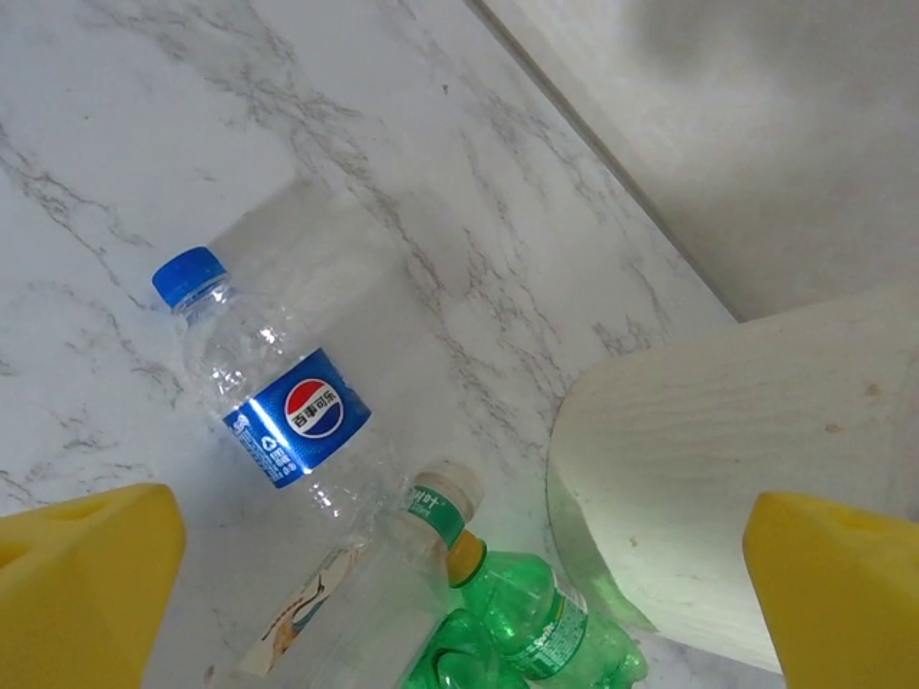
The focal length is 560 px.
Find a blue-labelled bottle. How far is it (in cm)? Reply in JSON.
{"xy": [280, 409], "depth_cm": 24.5}
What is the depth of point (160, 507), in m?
0.089
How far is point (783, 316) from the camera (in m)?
0.360
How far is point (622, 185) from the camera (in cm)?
56.8
